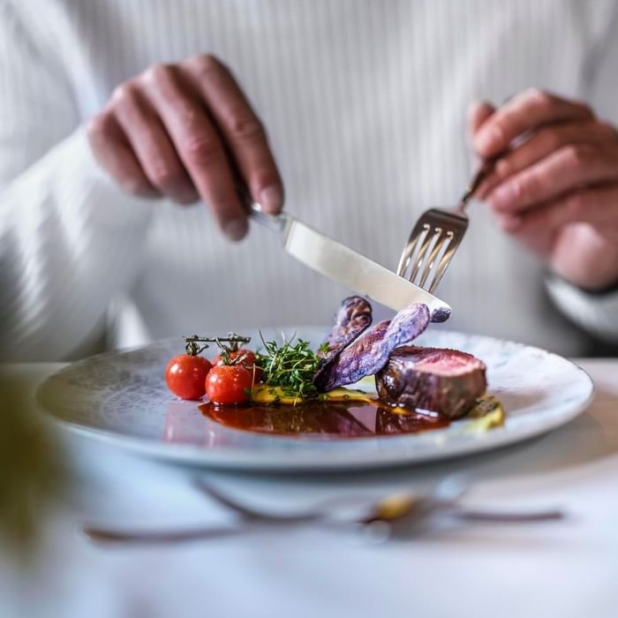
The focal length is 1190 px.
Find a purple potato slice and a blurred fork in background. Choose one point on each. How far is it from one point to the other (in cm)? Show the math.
Purple potato slice: pixel (373, 348), depth: about 56.9 cm
Blurred fork in background: pixel (438, 238), depth: about 68.2 cm
Offset in the image plane: about 7.3 cm
Depth offset = 68.2 - 56.9 = 11.3 cm
Total distance = sqrt(offset in the image plane^2 + depth offset^2) = sqrt(7.3^2 + 11.3^2) = 13.5 cm
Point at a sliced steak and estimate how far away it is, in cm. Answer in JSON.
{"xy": [432, 380], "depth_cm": 53.2}
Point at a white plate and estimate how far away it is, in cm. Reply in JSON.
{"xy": [206, 442], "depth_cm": 49.7}
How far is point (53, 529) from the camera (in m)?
0.447
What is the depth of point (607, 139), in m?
0.839
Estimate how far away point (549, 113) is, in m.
0.816
